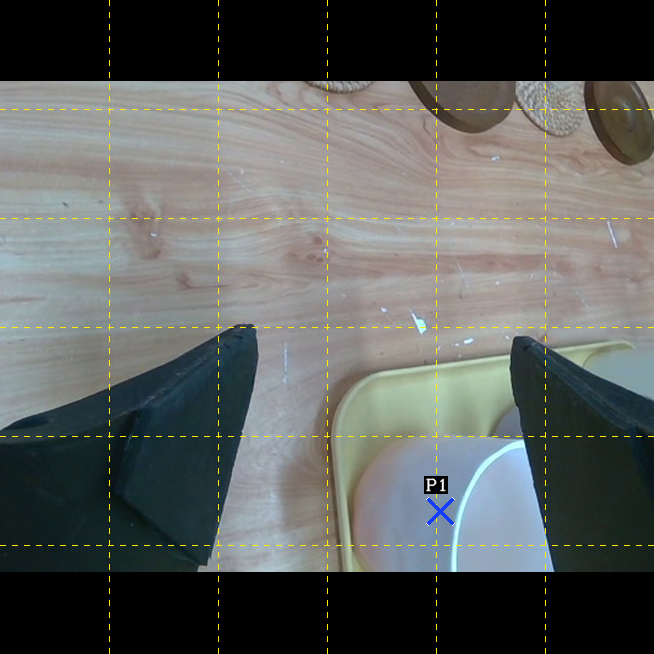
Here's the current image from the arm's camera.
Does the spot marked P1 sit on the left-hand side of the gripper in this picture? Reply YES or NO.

NO.

